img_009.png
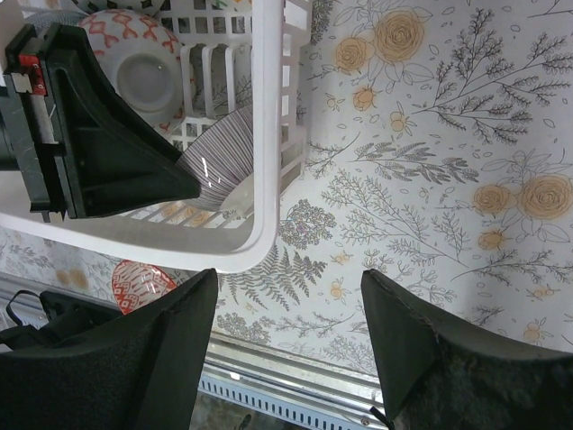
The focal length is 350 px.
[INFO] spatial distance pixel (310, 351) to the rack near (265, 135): 333 mm
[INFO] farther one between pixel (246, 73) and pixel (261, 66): pixel (246, 73)
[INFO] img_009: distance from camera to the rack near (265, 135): 207 mm
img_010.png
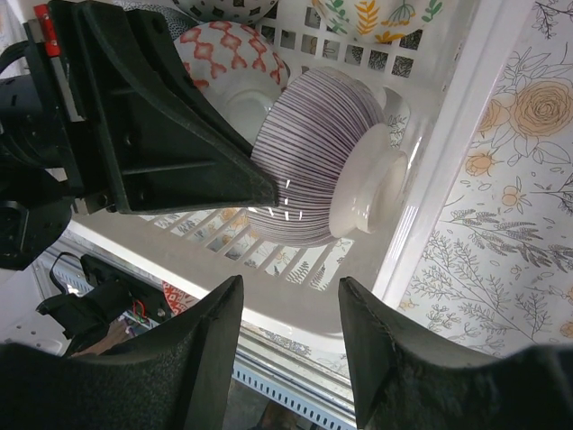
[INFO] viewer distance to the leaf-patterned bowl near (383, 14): 229 mm
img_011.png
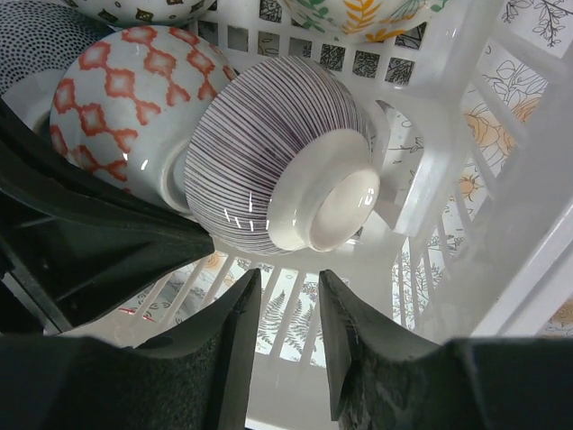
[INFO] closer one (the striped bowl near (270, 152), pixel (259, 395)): the striped bowl near (270, 152)
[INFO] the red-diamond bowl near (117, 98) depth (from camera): 166 mm
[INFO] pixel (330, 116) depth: 161 mm
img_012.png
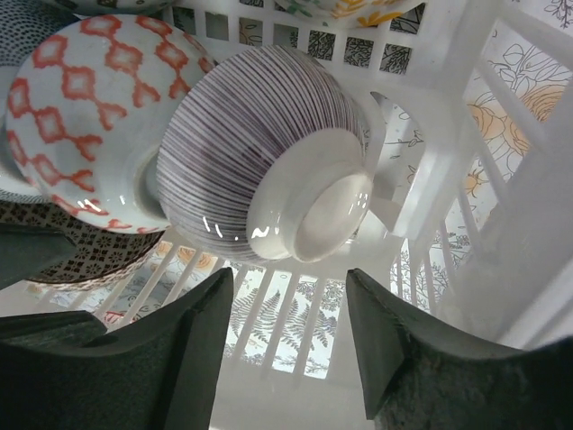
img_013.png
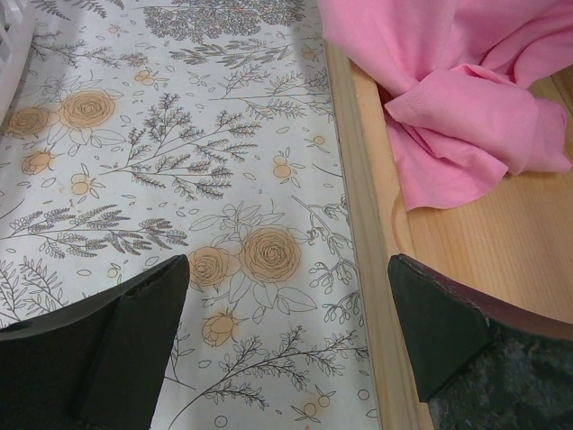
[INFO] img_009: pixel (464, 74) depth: 284 mm
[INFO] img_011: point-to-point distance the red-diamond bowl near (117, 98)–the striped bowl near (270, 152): 78 mm
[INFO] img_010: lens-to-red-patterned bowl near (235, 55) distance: 246 mm
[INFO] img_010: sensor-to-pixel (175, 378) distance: 65 mm
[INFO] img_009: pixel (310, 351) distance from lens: 450 mm
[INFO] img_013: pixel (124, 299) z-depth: 99 mm
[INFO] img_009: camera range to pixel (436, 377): 72 mm
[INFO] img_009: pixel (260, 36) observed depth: 187 mm
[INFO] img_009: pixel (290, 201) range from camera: 384 mm
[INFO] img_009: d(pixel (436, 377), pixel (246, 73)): 336 mm
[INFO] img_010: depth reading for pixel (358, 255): 285 mm
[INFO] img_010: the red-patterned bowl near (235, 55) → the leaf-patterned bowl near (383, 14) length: 102 mm
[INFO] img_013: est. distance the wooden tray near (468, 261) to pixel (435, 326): 156 mm
